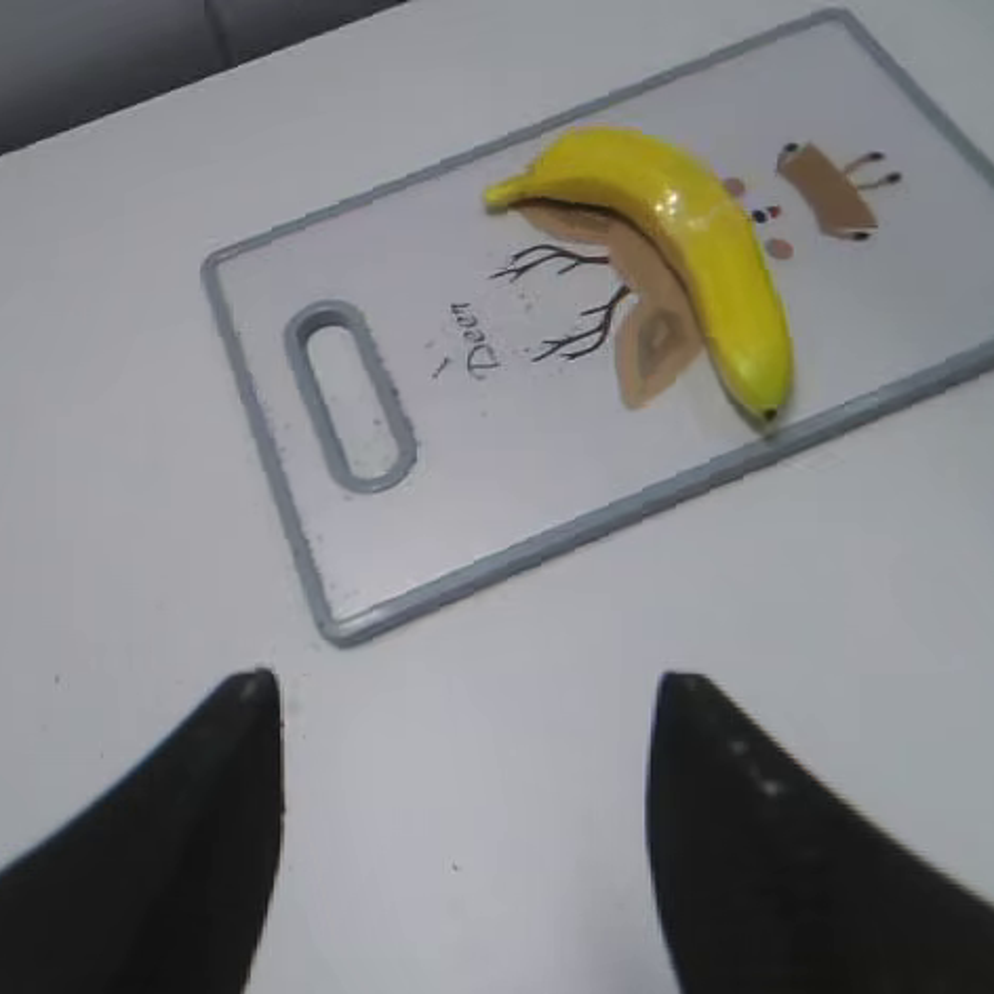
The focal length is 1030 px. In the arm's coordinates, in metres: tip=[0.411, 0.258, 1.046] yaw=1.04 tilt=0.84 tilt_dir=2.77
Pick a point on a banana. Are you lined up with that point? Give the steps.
Banana: at (693, 222)
Going straight down, the gripper lands at: (592, 925)
Error right in the picture ≈ 0.062 m
Error up in the picture ≈ 0.280 m
Picture right, in the arm's axes = (cos(yaw), sin(yaw)) = (cos(1.04), sin(1.04)) = (0.506, 0.862)
Picture up, in the arm's axes = (-sin(yaw), cos(yaw)) = (-0.862, 0.506)
Move = error right × picture right + error up × picture up = 0.062 × (0.506, 0.862) + 0.280 × (-0.862, 0.506) = (-0.210, 0.195) m
Target = tip + move = (0.411, 0.258) + (-0.210, 0.195) = (0.201, 0.453) m
Distance to move = √((-0.210)² + 0.195²) = 0.287 m
Lined up (within 0.02 m)? 0.287 ≥ 0.02, so no
